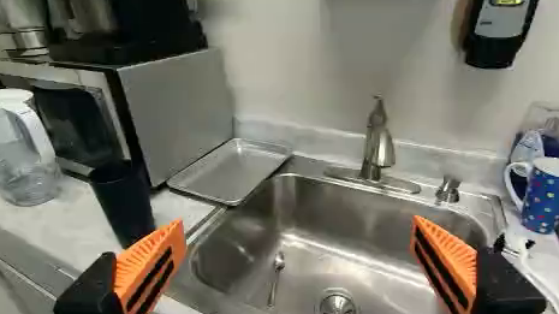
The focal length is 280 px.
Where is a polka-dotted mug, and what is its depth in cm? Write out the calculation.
Position in the image: (558, 181)
Edges: (522, 223), (554, 158)
Size in pixels = √((554 - 522)² + (223 - 158)²) = 72 px
Actual size ≈ 14.3 cm
Depth = focal length × actual size / size in pixels = 280 × 14.3 / 72 = 55.6 cm
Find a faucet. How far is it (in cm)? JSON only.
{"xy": [379, 144], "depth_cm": 53.1}
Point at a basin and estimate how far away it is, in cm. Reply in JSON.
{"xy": [352, 286], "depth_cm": 70.8}
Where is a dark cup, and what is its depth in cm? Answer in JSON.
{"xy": [120, 184], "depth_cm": 48.3}
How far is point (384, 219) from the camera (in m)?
0.72
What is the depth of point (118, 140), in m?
0.61
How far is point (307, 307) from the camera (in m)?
0.67
